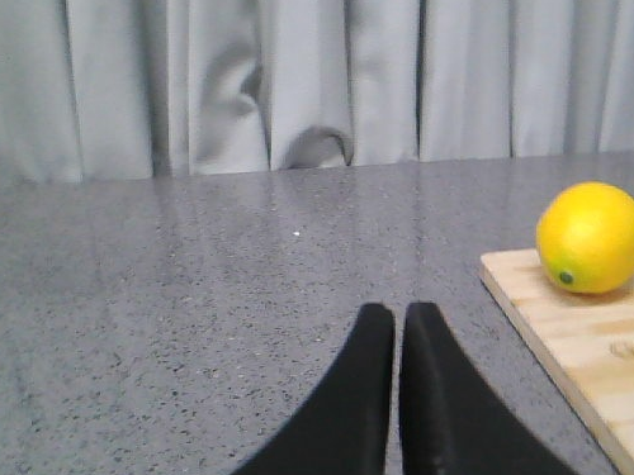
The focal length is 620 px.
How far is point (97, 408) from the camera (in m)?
0.332
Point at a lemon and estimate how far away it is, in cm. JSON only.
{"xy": [592, 229], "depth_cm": 38.2}
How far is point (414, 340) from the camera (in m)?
0.100
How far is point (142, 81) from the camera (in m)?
0.700
